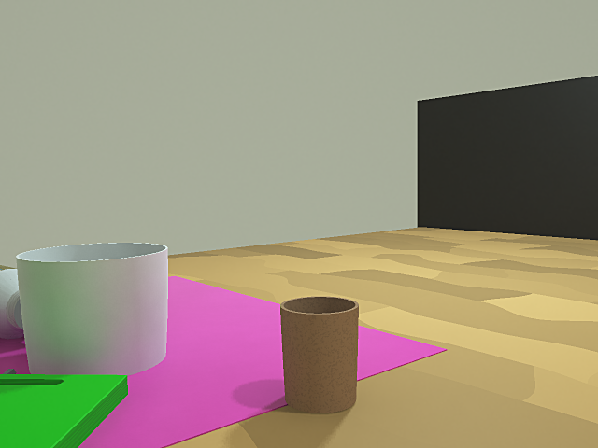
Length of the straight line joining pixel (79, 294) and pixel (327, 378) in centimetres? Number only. 14.7
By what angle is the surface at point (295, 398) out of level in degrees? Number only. 88
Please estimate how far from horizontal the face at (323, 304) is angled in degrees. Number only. 89
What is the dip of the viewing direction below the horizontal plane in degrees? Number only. 5
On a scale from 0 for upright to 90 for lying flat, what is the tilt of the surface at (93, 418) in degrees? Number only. 0
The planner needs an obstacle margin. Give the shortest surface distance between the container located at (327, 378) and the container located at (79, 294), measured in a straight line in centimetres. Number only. 9.1
